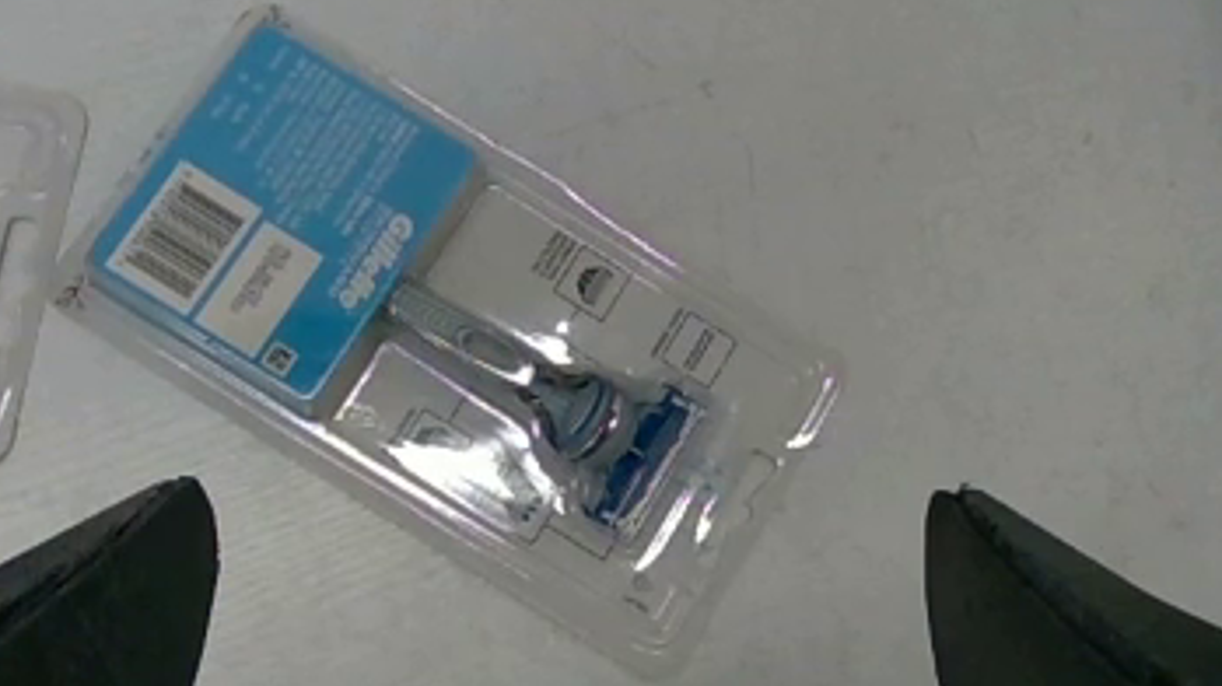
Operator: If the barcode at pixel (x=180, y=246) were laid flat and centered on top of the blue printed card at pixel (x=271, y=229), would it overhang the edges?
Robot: No
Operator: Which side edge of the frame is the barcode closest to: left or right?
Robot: Left
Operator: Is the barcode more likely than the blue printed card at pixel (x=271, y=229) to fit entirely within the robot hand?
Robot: Yes
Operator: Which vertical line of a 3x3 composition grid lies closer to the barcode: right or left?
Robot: Left
